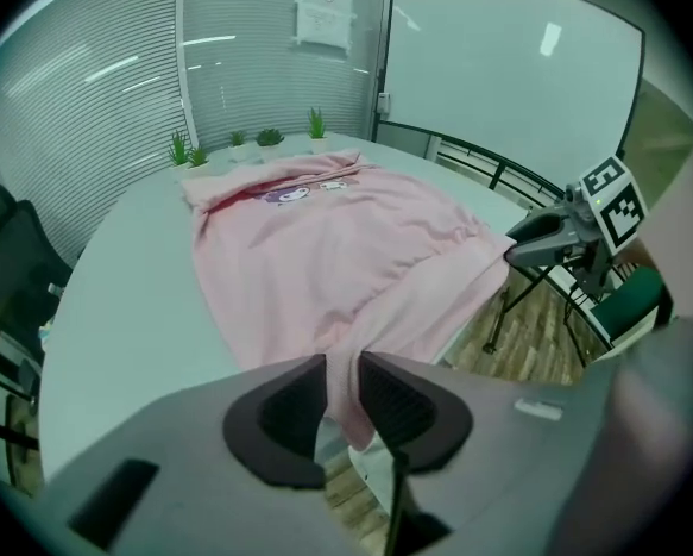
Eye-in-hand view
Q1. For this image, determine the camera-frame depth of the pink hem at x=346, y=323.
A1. 5.2 inches.

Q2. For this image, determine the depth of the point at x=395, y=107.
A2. 29.6 inches.

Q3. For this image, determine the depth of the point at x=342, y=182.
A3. 12.3 inches.

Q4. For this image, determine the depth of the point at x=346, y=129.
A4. 37.7 inches.

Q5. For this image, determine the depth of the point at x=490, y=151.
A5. 23.0 inches.

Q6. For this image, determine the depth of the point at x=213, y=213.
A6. 8.7 inches.

